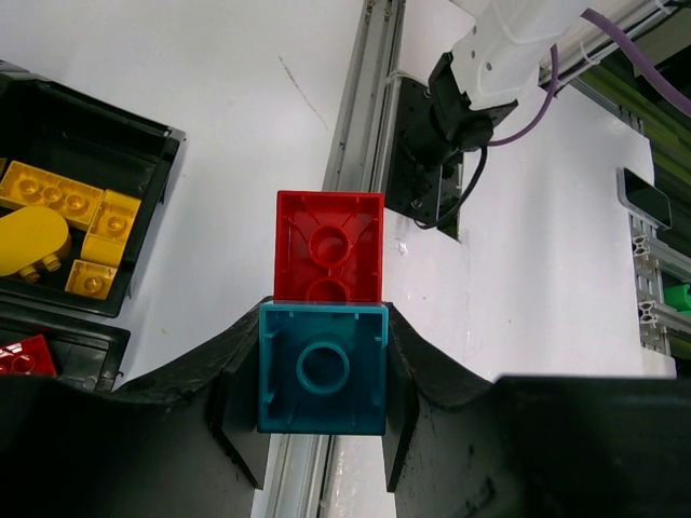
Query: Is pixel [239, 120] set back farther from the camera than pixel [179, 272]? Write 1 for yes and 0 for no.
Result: 1
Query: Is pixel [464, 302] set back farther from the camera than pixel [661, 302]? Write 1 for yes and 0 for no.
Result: 0
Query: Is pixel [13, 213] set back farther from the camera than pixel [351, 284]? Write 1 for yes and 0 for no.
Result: 1
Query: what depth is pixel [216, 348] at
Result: It's 4.0in away.
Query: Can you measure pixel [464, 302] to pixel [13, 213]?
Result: Just about 17.7in.
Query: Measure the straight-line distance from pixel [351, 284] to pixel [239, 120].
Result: roughly 14.3in
